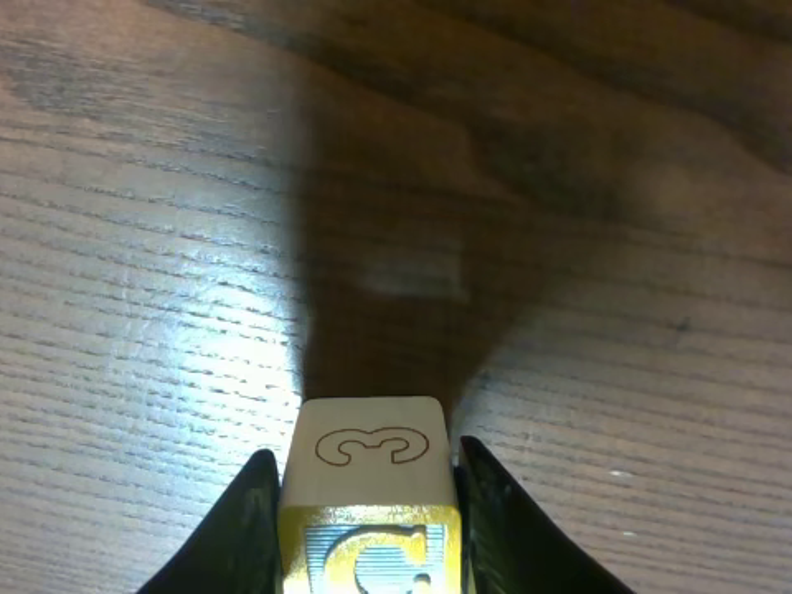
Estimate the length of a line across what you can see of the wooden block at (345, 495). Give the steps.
Real size ≈ 2.7 cm
Edges: (282, 495), (454, 495)
Size in the image = 454 - 282 = 172 px
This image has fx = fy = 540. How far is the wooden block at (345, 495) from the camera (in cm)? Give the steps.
Distance from the camera = focal length * real size / size in the image = 540 * 2.7 / 172 = 8.5 cm
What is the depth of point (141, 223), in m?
0.100
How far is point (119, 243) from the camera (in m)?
0.101
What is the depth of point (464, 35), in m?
0.086
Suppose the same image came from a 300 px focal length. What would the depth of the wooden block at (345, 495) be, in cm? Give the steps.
Distance from the camera = focal length * real size / size in the image = 300 * 2.7 / 172 = 4.7 cm
